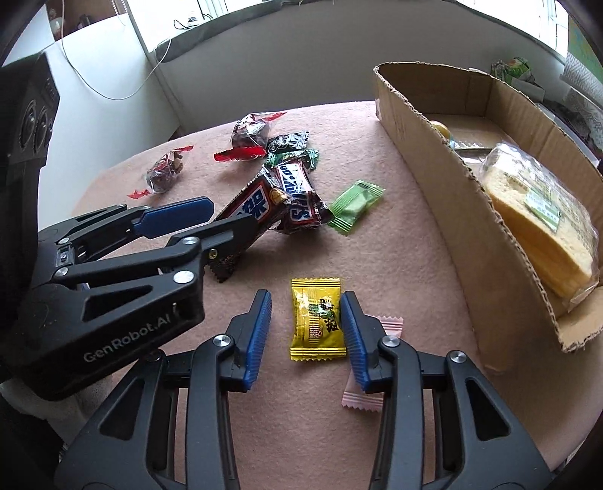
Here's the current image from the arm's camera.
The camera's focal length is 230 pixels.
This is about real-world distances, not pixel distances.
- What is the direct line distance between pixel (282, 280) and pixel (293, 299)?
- 1.8 cm
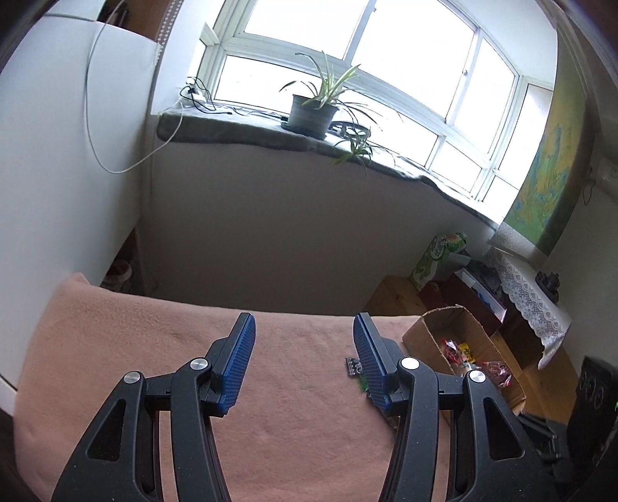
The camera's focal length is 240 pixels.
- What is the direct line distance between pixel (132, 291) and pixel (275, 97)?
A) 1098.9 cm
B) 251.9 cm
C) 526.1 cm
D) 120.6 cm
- D)
